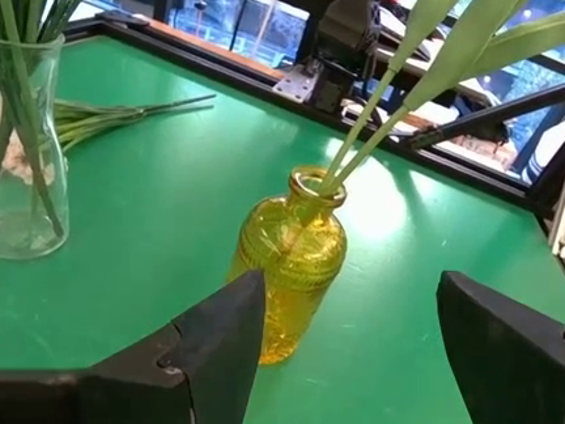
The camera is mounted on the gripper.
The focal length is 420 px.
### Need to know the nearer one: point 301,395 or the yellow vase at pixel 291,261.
The yellow vase at pixel 291,261

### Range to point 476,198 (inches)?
24.5in

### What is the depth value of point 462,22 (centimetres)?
16.8cm

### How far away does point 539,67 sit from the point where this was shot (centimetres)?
274.8cm

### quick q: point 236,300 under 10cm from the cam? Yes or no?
Yes

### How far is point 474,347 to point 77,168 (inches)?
14.8in

